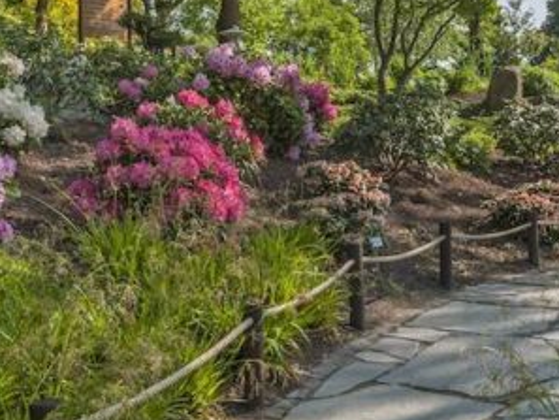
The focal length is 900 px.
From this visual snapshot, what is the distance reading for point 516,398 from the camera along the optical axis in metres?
4.24

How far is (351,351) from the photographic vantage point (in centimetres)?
537

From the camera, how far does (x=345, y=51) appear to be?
27190 mm

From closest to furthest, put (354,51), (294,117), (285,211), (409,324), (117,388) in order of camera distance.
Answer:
1. (117,388)
2. (409,324)
3. (285,211)
4. (294,117)
5. (354,51)

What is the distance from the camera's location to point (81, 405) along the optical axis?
3.61 metres

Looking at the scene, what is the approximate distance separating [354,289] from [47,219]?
8.47 ft

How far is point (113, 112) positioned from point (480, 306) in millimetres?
5765

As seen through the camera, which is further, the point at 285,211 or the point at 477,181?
the point at 477,181

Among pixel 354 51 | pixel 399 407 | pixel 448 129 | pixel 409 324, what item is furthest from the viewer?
pixel 354 51

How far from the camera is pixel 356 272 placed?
5.70 metres

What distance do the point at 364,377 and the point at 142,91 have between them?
18.7ft

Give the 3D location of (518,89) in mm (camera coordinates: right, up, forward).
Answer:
(5105, 2565, 18555)

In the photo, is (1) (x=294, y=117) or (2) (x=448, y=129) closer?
(1) (x=294, y=117)

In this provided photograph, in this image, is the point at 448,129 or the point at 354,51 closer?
the point at 448,129

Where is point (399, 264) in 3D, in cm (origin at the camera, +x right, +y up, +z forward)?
(104, -46, 765)

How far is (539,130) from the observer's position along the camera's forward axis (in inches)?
514

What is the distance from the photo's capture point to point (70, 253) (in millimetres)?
6113

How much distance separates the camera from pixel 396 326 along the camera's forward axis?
19.4ft

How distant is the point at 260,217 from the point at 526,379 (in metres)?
4.27

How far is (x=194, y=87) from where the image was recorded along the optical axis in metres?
9.21

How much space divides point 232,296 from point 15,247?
5.92ft

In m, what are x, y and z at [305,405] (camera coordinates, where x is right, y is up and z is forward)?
(0.14, -0.96, 4.51)

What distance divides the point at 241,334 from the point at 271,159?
5.83 meters
